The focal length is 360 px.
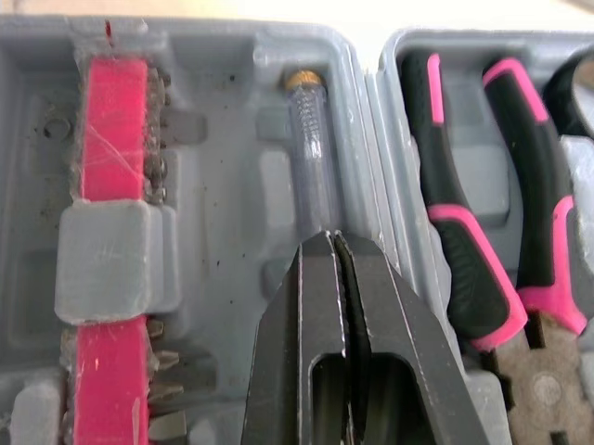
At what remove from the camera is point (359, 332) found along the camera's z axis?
0.199ft

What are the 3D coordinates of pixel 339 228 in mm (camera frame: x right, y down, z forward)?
(11, 2, 103)

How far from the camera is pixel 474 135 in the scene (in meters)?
0.122

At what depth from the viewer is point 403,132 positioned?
10.6cm

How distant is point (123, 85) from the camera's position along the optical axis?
10.2 centimetres

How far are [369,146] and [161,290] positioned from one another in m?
0.069

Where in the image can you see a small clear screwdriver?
(311, 177)

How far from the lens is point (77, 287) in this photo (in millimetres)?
85

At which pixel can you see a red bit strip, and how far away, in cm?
(112, 121), 9.8 cm

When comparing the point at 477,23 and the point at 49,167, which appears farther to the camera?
the point at 477,23

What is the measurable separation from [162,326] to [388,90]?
93 millimetres

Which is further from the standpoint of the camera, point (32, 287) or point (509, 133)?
point (509, 133)

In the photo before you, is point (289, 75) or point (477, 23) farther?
point (477, 23)

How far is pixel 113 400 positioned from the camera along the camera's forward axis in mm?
80

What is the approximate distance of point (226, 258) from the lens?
105 mm

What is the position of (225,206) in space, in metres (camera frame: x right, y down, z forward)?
(-0.022, -0.005, 0.109)

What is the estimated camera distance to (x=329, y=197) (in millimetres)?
106

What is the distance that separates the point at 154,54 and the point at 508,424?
0.478ft
